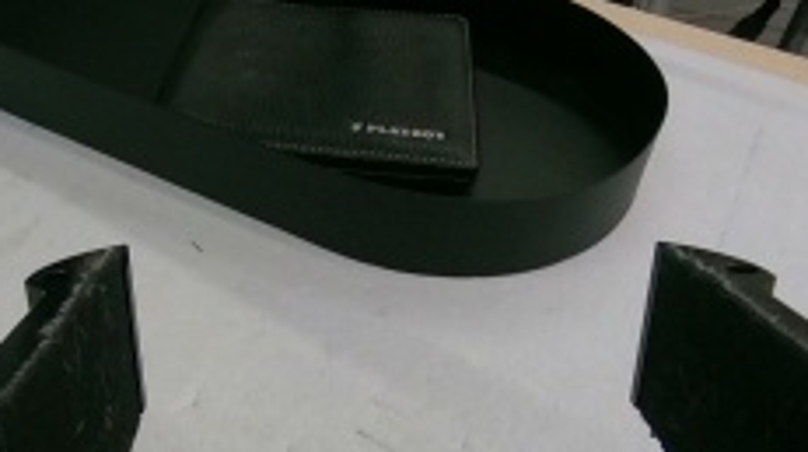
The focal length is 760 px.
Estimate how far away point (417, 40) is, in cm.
29.7
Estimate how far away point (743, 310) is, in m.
0.089
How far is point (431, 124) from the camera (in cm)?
26.3
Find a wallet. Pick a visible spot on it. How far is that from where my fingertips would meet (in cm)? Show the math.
Where the fingertips would meet: at (388, 380), depth ≈ 11.2 cm
Wallet: at (330, 78), depth ≈ 27.7 cm
Ahead = object depth - fingertip depth = 27.7 - 11.2 = 16.5 cm
Right of the fingertips ≈ -0.8 cm
Down from the fingertips ≈ -10.0 cm
Total distance = √(ahead² + right² + down²) = √(16.5² + (-0.8)² + (-10.0)²) = 19.3 cm
